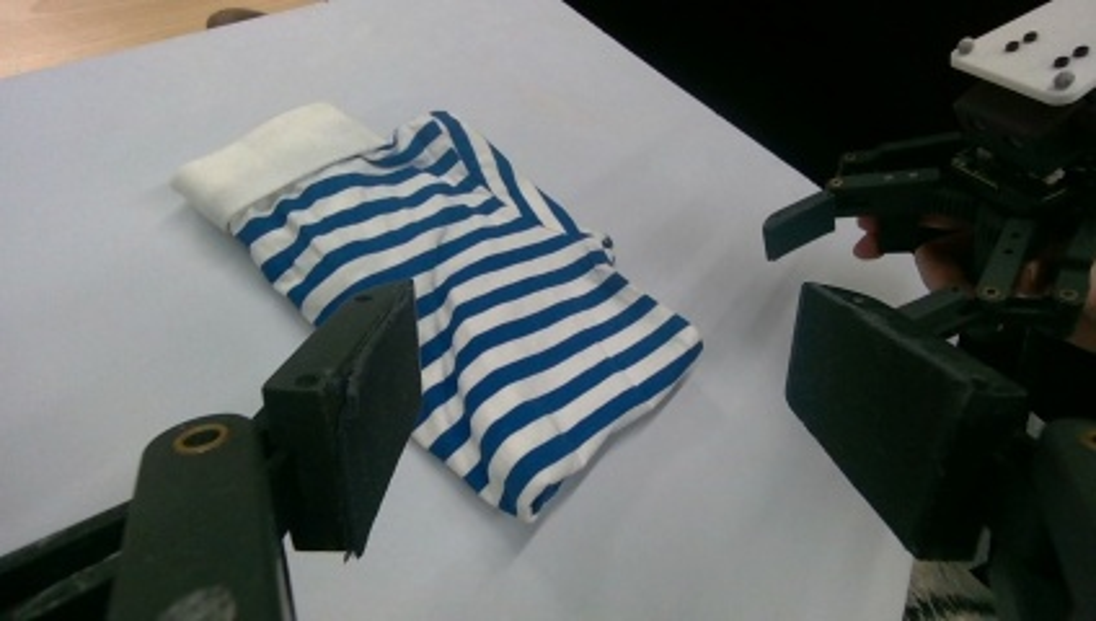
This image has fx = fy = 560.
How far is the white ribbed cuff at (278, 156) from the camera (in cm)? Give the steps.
Real span ~ 8.4 cm
Endpoints: (193, 203), (350, 117)
Apparent span = sqrt((350 - 193)**2 + (203 - 117)**2) = 179 px
Distance from the camera = focal length * real span / apparent span = 560 * 8.4 / 179 = 26.3 cm
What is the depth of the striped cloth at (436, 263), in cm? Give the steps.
Real span ~ 21.4 cm
Endpoints: (289, 111), (606, 438)
Apparent span = sqrt((606 - 289)**2 + (438 - 111)**2) = 455 px
Distance from the camera = focal length * real span / apparent span = 560 * 21.4 / 455 = 26.3 cm
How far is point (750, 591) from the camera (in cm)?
24.9
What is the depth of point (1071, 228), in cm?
22.4
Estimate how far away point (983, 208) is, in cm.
24.8
